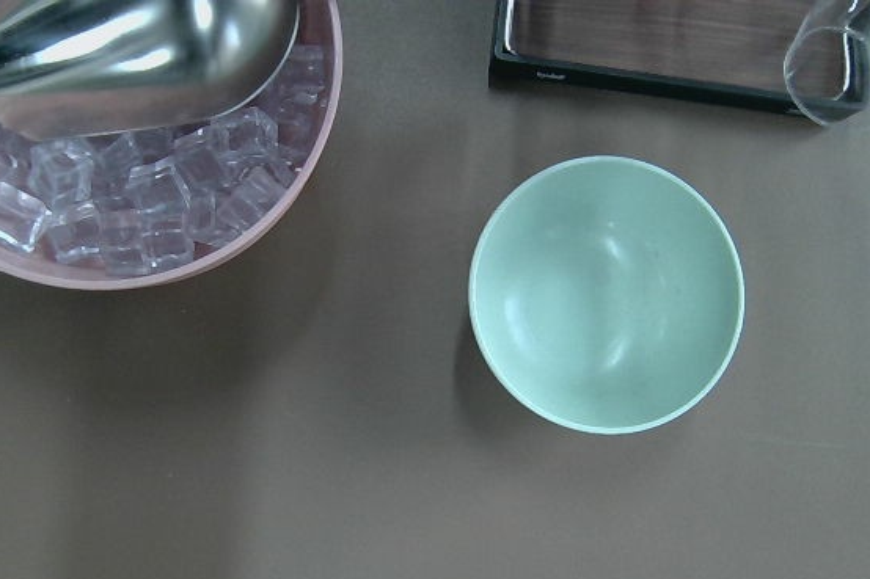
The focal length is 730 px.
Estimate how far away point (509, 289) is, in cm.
38.9
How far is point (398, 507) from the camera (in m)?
0.391
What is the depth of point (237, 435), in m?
0.387
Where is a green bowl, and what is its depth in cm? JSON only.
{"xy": [605, 298], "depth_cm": 39.7}
